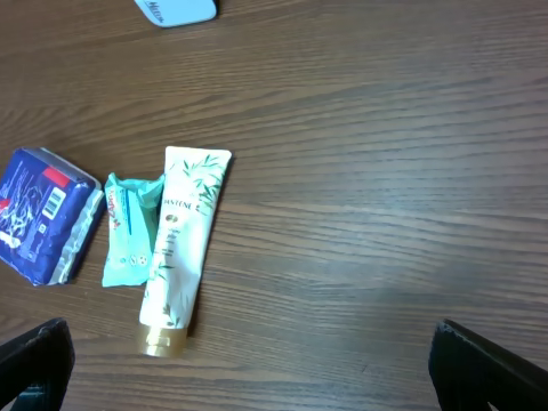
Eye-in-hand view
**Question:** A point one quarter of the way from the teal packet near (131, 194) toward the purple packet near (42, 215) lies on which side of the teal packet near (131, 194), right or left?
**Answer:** left

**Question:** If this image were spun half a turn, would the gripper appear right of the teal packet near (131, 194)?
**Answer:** no

